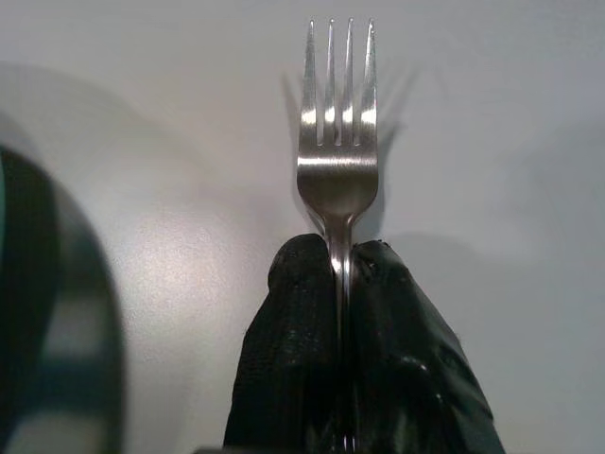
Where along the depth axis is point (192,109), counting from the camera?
Roughly 12.3 cm
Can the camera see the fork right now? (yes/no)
Yes
